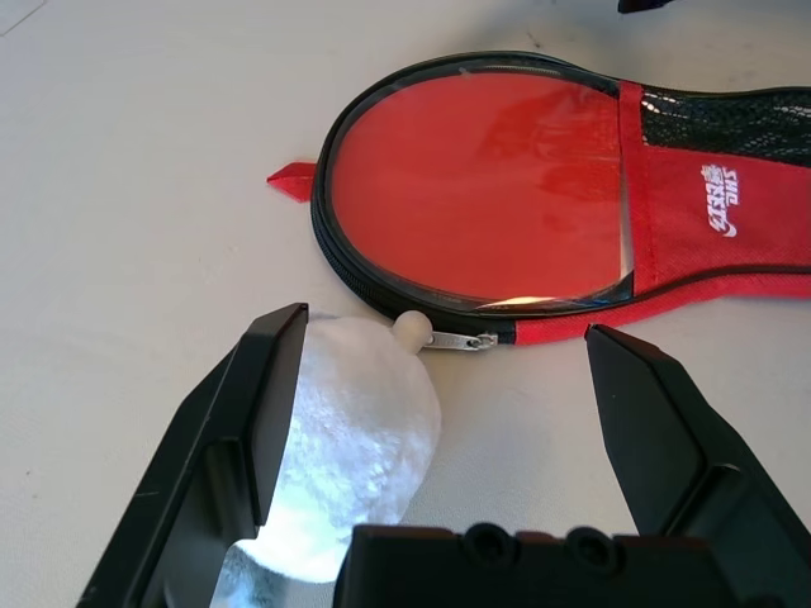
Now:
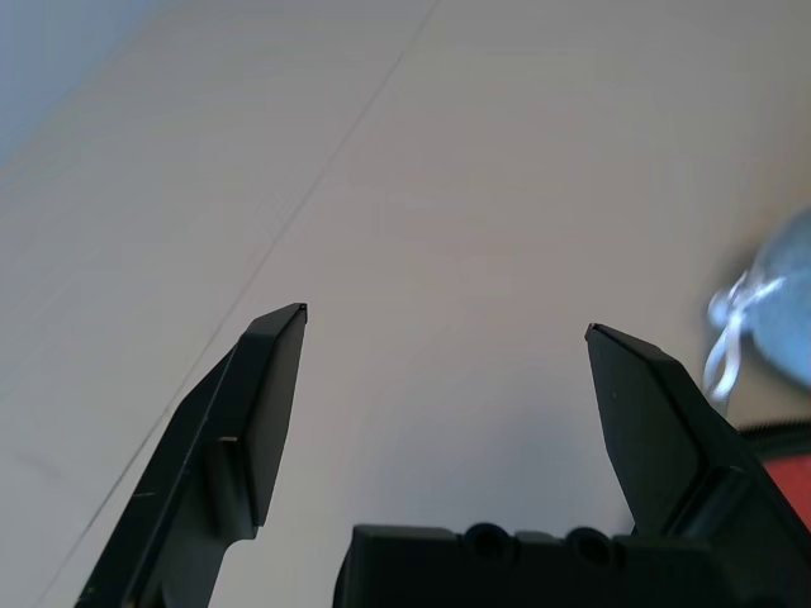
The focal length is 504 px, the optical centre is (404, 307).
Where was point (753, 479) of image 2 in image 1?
on the gripper
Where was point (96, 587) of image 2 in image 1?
on the gripper
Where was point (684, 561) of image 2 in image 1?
on the gripper
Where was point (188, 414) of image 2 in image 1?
on the gripper
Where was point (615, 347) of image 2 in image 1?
on the gripper
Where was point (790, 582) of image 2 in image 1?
on the gripper
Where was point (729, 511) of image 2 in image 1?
on the gripper
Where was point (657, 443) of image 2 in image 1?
on the gripper
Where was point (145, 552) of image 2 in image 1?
on the gripper
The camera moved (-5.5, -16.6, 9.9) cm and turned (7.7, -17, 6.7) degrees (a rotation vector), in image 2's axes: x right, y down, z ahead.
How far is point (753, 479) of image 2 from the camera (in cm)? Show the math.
In image 1: it moves with the camera, so can't triangulate
Estimated depth ≈ 7.4 cm
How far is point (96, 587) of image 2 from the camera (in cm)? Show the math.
In image 1: it moves with the camera, so can't triangulate
Estimated depth ≈ 5.7 cm
